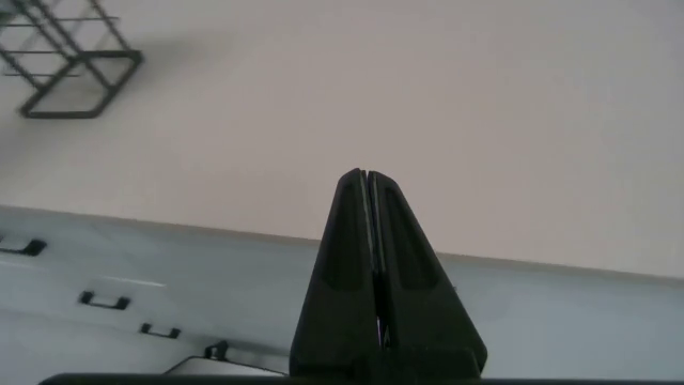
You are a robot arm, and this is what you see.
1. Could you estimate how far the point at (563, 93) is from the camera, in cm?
43.4 cm
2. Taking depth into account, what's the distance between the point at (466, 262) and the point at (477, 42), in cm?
34.6 cm
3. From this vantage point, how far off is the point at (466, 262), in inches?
13.0 in
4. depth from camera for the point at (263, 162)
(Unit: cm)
39.9 cm
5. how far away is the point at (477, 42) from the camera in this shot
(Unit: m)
0.509 m
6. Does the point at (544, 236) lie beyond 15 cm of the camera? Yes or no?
yes
